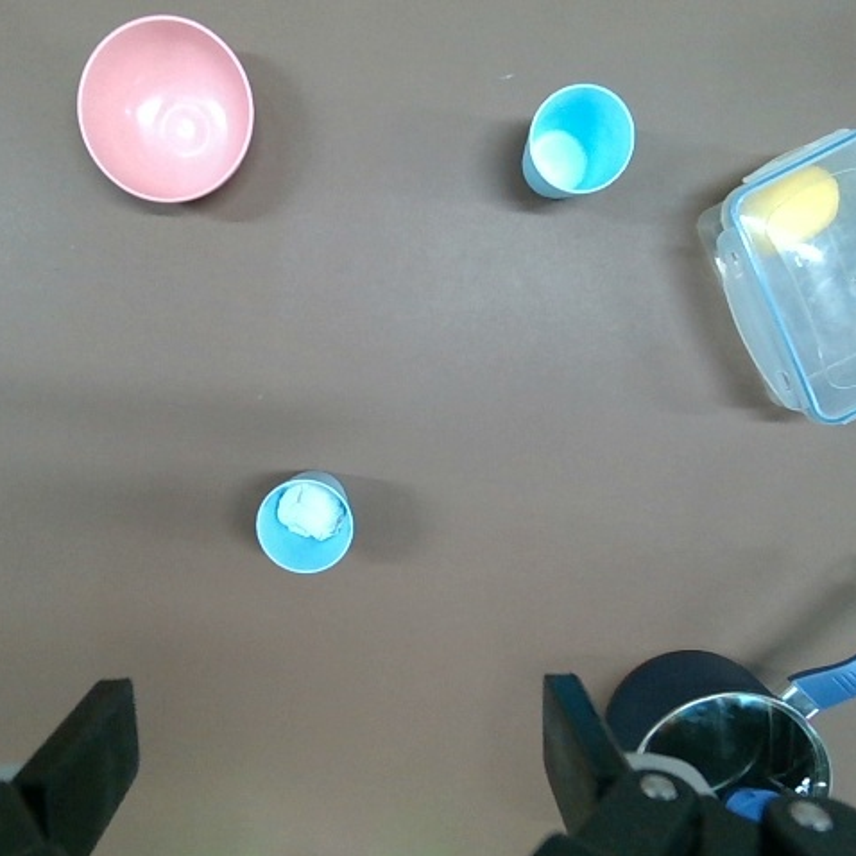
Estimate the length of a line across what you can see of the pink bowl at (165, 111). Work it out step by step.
Real size: about 13.7 cm
Edge pixels: (87, 148), (243, 70)
Size in the image = sqrt((243 - 87)^2 + (148 - 70)^2) = 174 px
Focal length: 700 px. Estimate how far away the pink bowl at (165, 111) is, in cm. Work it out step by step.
Depth = focal length * real size / size in the image = 700 * 13.7 / 174 = 55.1 cm
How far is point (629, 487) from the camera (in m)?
0.618
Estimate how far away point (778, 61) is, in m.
0.560
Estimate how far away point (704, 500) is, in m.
0.618
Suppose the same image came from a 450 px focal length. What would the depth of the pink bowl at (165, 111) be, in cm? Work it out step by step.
Depth = focal length * real size / size in the image = 450 * 13.7 / 174 = 35.4 cm
